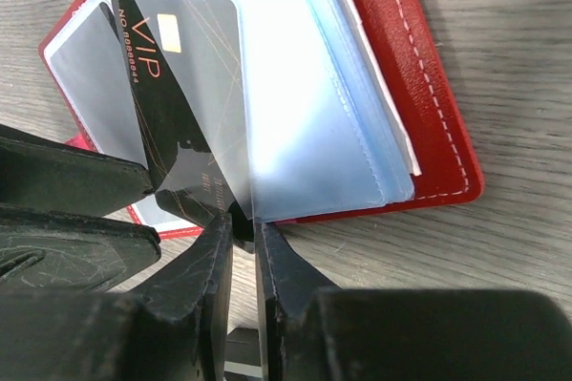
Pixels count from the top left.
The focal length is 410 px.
approach-axis distance from the fingertips to the black card at pixel (177, 31):
3 cm
left or right from the gripper to the black card at pixel (177, 31):
Left
